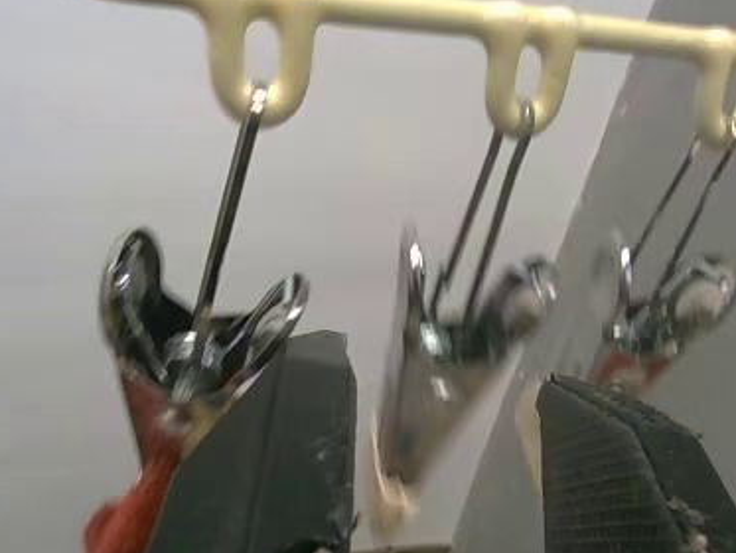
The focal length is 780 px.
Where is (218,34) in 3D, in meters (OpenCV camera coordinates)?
(-0.028, -0.045, 0.148)

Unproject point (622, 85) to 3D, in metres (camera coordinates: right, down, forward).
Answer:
(0.305, -0.227, 0.938)

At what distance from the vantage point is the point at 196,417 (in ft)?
0.39

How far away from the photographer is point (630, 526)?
0.07 m

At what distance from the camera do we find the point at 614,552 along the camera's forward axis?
73mm

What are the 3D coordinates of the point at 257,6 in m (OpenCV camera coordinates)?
(-0.020, -0.049, 0.146)

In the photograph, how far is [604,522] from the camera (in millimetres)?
76

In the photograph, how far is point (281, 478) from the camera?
0.07 m

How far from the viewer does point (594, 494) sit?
0.08 metres

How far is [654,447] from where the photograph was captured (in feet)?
0.25

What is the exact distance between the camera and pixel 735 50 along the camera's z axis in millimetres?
185

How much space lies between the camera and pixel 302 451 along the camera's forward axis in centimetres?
7.2
